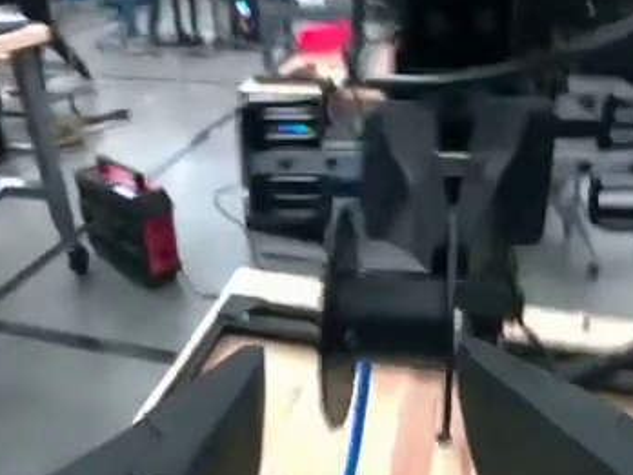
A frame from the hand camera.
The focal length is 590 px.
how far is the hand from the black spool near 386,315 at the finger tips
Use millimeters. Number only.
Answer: 72
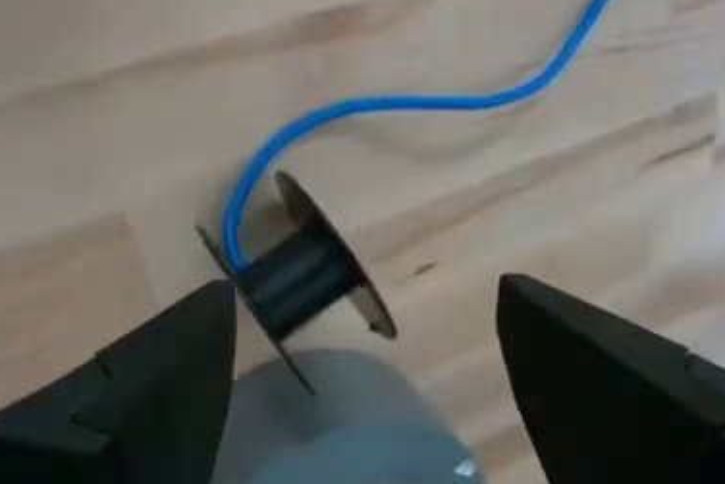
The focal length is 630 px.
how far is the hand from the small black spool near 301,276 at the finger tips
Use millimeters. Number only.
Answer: 100
